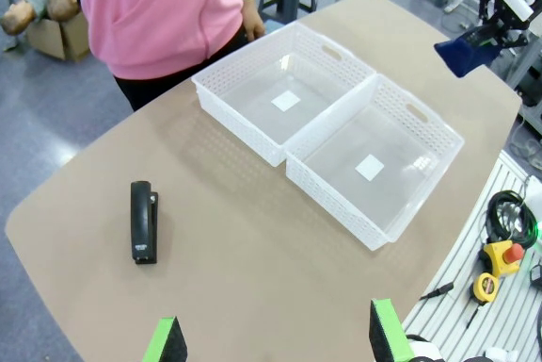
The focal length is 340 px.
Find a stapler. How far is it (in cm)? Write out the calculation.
Pixel: (142, 222)
Endpoints: (143, 181), (143, 263)
Span in the image = 263 - 181 = 82 px
True span ~ 12.0 cm
Depth = focal length * true span / span in the image = 340 * 12.0 / 82 = 49.8 cm
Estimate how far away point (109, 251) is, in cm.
49.9
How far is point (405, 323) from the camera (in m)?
0.611
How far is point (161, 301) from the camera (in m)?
0.474
